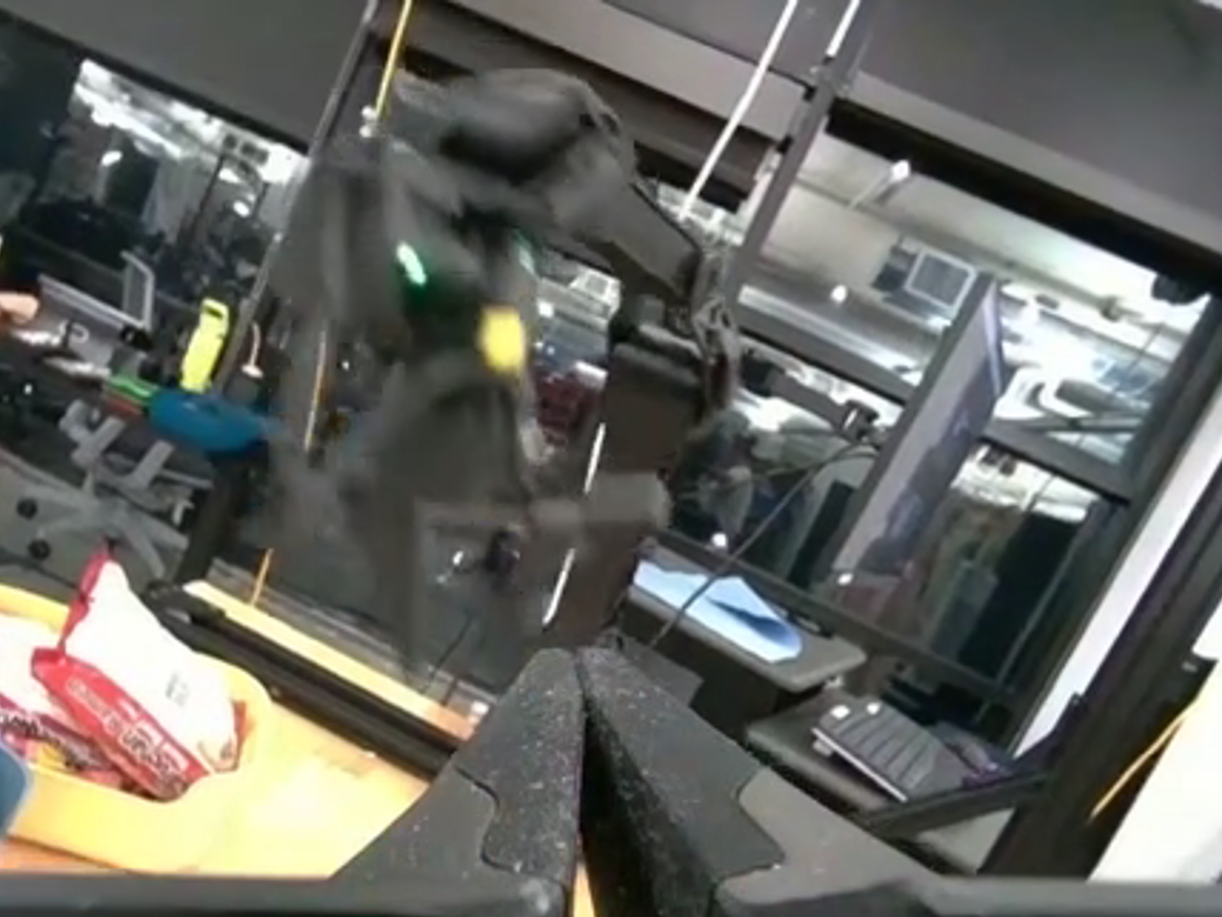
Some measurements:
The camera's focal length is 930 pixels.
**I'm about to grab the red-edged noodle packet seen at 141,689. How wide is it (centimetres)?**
7 centimetres

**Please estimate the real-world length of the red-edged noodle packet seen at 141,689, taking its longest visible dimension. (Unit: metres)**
0.12 metres

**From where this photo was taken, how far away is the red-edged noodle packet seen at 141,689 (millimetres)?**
487 millimetres

